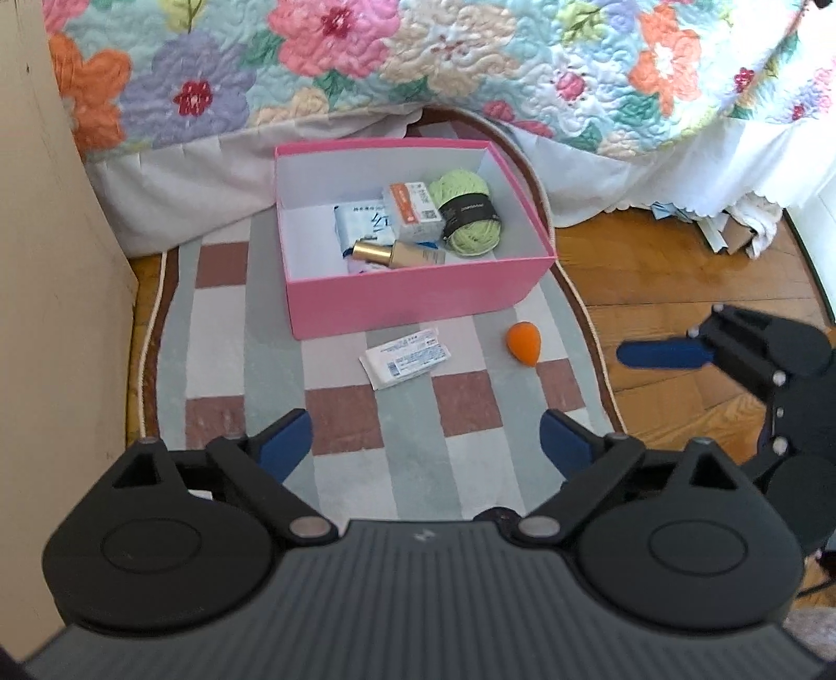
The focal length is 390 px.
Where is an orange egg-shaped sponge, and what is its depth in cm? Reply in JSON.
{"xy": [524, 343], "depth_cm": 43.3}
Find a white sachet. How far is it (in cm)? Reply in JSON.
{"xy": [406, 357], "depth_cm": 39.8}
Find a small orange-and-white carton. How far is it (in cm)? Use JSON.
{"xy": [413, 210], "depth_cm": 46.3}
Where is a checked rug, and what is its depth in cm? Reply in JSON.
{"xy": [413, 461], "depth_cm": 36.6}
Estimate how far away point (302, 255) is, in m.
0.46
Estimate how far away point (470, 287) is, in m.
0.41
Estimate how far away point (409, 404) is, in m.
0.40
